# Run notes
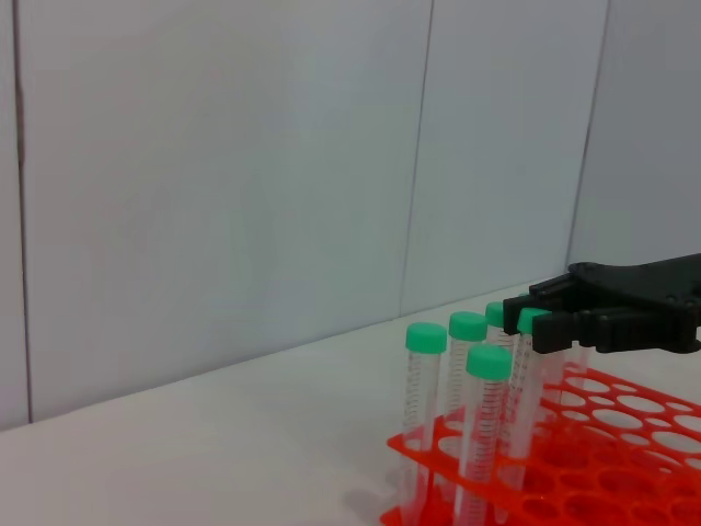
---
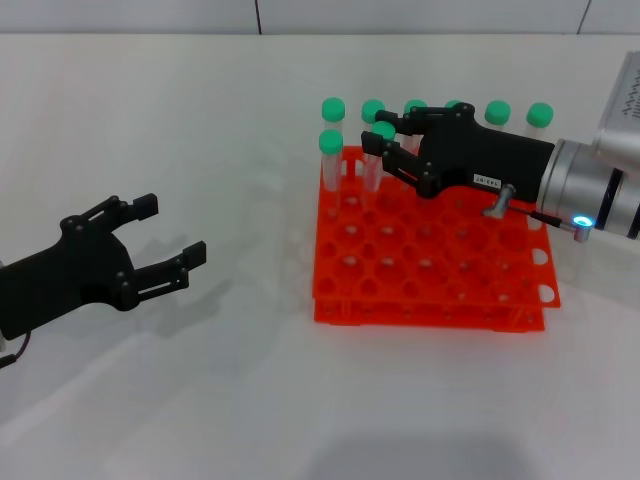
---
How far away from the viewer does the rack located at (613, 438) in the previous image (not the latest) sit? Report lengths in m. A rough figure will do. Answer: About 0.38 meters
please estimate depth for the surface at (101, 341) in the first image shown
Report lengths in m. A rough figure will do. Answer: About 0.47 meters
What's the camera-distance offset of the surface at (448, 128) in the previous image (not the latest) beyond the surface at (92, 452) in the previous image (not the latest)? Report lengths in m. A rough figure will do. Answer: About 0.27 meters
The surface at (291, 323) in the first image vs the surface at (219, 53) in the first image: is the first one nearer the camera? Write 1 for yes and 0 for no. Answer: 0
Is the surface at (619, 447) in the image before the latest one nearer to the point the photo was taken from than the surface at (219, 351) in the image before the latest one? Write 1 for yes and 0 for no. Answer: 1
